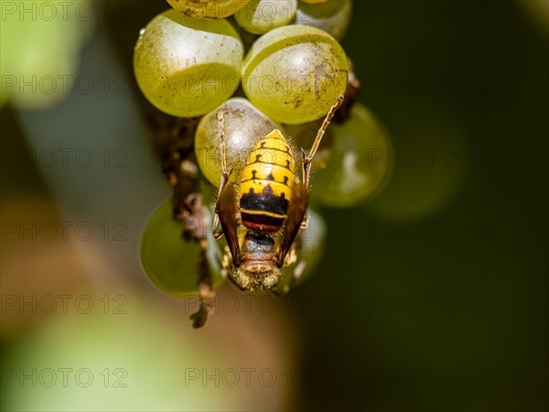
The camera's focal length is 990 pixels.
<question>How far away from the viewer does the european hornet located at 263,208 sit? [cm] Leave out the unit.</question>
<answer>15</answer>
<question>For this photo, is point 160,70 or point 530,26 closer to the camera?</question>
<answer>point 160,70</answer>
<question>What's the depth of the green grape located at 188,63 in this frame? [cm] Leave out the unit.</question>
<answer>13</answer>
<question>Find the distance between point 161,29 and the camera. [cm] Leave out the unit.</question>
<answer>14</answer>
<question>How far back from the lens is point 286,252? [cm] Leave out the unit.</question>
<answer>15</answer>
